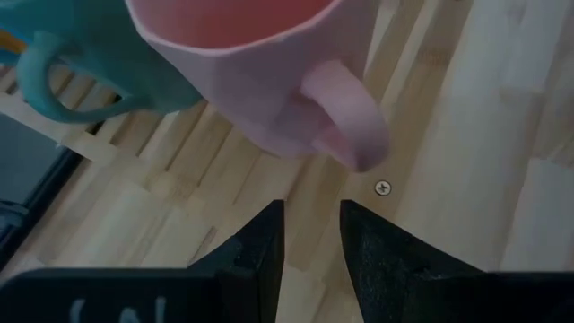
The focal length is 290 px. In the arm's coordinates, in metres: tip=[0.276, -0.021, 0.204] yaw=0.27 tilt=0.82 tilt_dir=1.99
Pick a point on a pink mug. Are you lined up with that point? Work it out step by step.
Pink mug: pixel (260, 73)
Going straight down, the gripper lands at: (332, 272)
Offset right in the image ~ -0.010 m
Offset up in the image ~ 0.027 m
Image right, in the arm's axes = (cos(yaw), sin(yaw)) = (cos(0.27), sin(0.27)) = (0.964, 0.267)
Image up, in the arm's axes = (-sin(yaw), cos(yaw)) = (-0.267, 0.964)
Move = offset right * image right + offset up * image up = -0.010 * (0.964, 0.267) + 0.027 * (-0.267, 0.964) = (-0.017, 0.023) m
Target = tip + move = (0.276, -0.021) + (-0.017, 0.023) = (0.259, 0.002) m
Distance to move = sqrt((-0.017)**2 + 0.023**2) = 0.029 m
Lined up (within 0.02 m)? 0.029 >= 0.02, so no
